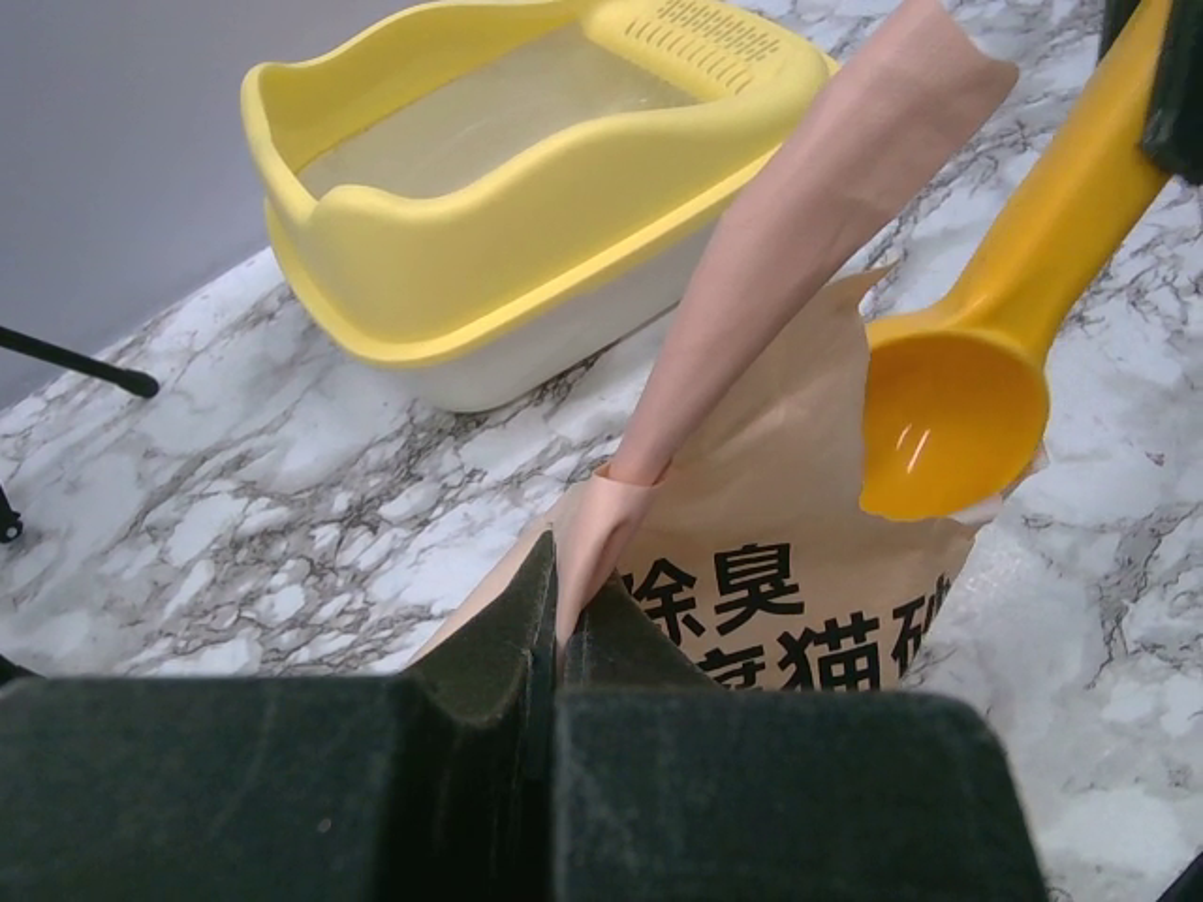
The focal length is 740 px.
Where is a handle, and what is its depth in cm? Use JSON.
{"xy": [1083, 196], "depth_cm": 15.4}
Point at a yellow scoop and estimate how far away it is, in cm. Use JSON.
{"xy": [959, 389], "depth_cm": 18.4}
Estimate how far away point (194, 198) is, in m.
0.599
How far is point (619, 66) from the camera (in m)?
0.557
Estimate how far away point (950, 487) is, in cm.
19.4
